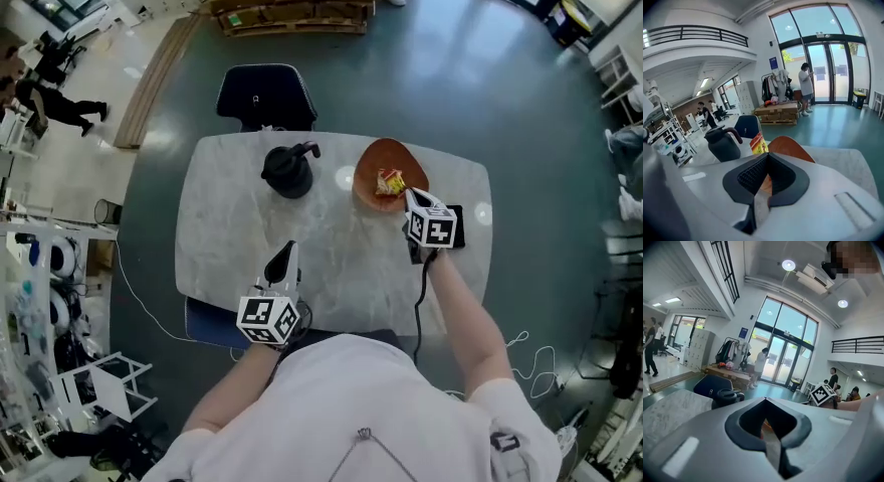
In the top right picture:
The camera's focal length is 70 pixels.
Quick one: depth of the jug located at (x=722, y=144)?
(a) 0.5 feet
(b) 0.1 feet
(c) 1.0 feet
(d) 0.3 feet
(c) 1.0 feet
How far is the spot at (x=729, y=59) from me, looking through this camera?
(a) 3.3 feet
(b) 1.1 feet
(c) 5.7 feet
(d) 1.9 feet
(c) 5.7 feet
Which is the more distant of the spot at (x=805, y=72) and the spot at (x=719, y=144)?
(a) the spot at (x=719, y=144)
(b) the spot at (x=805, y=72)
(b) the spot at (x=805, y=72)
What depth does the camera see the spot at (x=750, y=94) at?
(a) 10.2 feet
(b) 16.2 feet
(a) 10.2 feet
What's the extra depth of the spot at (x=733, y=122) beyond the spot at (x=763, y=117)?
(a) 3.9 feet
(b) 5.5 feet
(b) 5.5 feet
What is the Euclidean distance between the jug located at (x=722, y=144) and the spot at (x=733, y=122)?
(a) 12.2 feet
(b) 5.5 feet
(c) 8.2 feet
(a) 12.2 feet
